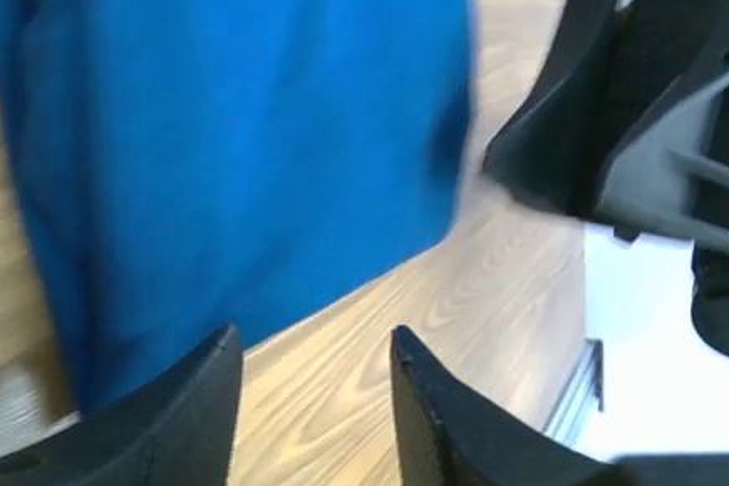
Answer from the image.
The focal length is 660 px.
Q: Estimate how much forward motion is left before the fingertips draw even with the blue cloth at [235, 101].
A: About 6.8 centimeters.
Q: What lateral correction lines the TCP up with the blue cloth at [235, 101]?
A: Left: 2.2 centimeters.
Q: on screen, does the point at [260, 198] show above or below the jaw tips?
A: Above.
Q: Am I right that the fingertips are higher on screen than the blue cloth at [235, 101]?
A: No.
